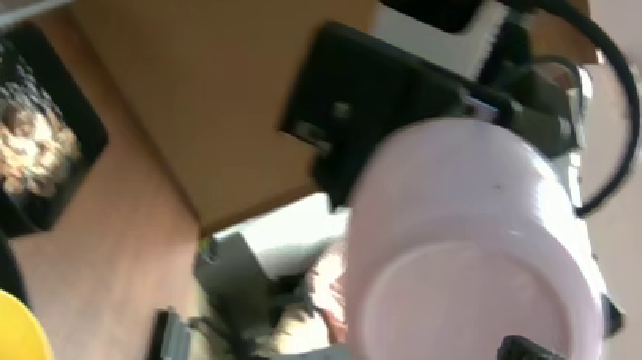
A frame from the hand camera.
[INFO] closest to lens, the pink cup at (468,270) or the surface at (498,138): the pink cup at (468,270)
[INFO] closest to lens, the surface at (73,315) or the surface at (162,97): the surface at (73,315)
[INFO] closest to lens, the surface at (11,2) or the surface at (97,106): the surface at (11,2)
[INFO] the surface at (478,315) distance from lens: 5.0 inches
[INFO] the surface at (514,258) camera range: 4.8 inches
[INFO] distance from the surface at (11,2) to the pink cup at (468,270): 27.5 inches
